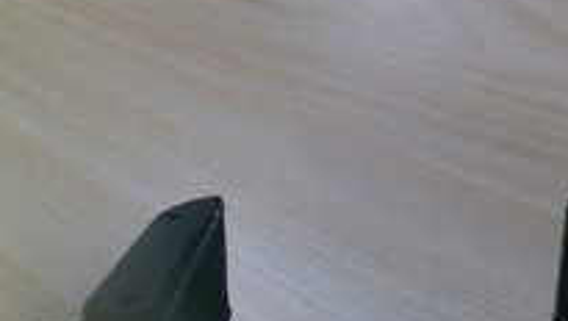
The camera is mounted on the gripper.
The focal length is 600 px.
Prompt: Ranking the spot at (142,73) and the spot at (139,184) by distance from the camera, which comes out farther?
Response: The spot at (142,73), I'd say.

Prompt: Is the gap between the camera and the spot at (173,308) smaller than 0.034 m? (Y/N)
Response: N.

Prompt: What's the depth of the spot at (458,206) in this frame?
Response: About 0.147 m from the camera.

